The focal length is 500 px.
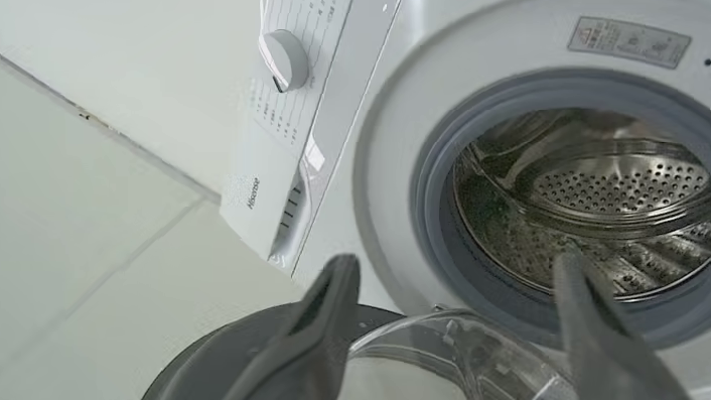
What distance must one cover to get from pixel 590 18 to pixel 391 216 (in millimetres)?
295

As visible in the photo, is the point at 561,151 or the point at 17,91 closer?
the point at 561,151

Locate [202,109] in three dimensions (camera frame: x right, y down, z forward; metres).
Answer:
(-0.403, -0.243, 1.460)

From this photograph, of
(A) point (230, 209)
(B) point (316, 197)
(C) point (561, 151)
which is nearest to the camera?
(B) point (316, 197)

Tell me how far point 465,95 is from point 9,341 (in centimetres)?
116.2

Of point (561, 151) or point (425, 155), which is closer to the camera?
point (425, 155)

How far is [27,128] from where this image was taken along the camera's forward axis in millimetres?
1594

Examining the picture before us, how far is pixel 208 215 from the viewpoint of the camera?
1571mm

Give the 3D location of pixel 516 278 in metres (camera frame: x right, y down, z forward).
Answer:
(0.202, 0.098, 0.607)

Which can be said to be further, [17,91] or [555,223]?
[17,91]

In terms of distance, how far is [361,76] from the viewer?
0.464m

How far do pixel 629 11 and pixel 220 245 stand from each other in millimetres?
1340

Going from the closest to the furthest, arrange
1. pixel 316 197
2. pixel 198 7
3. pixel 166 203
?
1. pixel 316 197
2. pixel 198 7
3. pixel 166 203

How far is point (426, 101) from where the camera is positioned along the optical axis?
1.503 ft

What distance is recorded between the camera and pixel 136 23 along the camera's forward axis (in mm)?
1395

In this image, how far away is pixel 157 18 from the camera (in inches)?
53.26

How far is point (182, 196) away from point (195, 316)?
420mm

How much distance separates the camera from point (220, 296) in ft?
4.589

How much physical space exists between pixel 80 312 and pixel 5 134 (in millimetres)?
621

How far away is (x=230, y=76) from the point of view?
4.404ft

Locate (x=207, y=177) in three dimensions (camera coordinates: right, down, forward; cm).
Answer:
(-44.1, -6.6, 162.8)

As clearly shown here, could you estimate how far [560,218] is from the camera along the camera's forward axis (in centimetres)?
83.7

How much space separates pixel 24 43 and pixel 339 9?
5.176ft
